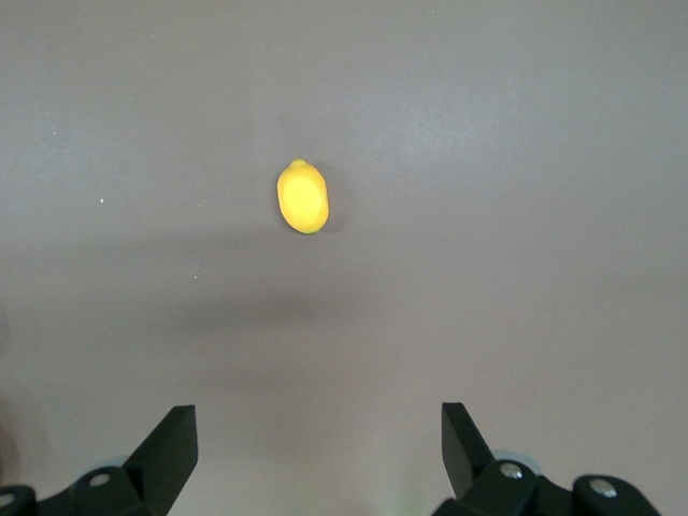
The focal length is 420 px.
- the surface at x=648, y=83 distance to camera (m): 0.504
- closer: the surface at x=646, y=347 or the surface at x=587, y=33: surface at x=587, y=33
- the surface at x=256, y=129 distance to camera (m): 0.531
